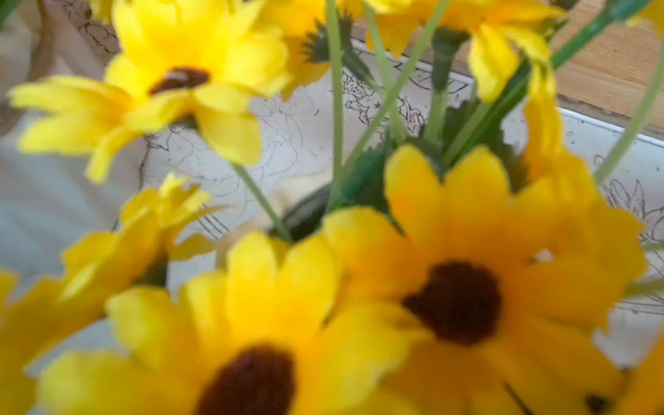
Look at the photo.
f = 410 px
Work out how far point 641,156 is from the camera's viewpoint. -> roughly 191 millimetres
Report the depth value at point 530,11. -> roughly 72 millimetres
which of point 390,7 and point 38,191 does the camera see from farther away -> point 38,191
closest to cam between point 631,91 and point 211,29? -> point 211,29
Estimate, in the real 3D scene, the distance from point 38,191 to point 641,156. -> roughly 260 millimetres
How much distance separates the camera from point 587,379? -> roughly 53 millimetres
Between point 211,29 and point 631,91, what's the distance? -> roughly 213 millimetres
